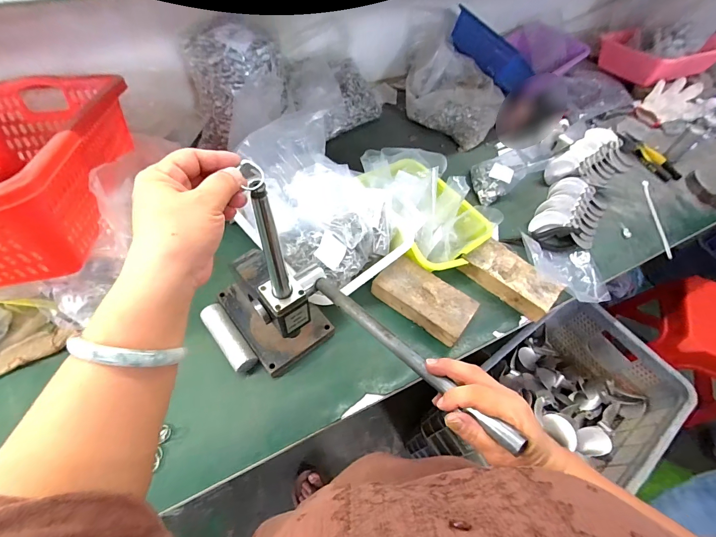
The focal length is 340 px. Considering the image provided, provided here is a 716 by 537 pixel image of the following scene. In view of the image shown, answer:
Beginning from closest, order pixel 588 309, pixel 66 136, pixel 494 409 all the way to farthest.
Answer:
pixel 494 409, pixel 66 136, pixel 588 309

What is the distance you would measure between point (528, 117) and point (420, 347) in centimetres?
93.1

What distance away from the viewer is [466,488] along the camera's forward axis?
23.7 cm

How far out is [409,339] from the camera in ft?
2.068

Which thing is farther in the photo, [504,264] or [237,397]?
[504,264]

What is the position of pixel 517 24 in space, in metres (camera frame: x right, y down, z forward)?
(0.509, -0.774, 1.117)

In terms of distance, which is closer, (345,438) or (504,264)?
(504,264)

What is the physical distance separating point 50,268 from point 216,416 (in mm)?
307

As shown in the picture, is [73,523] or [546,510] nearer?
[73,523]

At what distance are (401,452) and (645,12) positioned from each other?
158.1 cm

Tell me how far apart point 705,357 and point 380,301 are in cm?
101.8

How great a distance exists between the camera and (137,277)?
0.213m

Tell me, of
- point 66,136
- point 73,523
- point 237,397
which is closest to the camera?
point 73,523

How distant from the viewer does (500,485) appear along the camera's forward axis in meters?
0.229

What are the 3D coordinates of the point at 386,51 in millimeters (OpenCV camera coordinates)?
(85, -634, 1022)

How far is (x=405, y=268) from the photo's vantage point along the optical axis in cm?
65.2

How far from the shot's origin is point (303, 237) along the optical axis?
24.39 inches

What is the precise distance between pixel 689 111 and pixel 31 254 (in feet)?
4.913

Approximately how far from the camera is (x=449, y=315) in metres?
0.603

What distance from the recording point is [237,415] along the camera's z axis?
0.530m

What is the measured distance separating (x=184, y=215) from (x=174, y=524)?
118.7 cm

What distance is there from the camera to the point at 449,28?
979 mm

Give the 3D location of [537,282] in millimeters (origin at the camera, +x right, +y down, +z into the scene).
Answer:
(340, 27, 650)
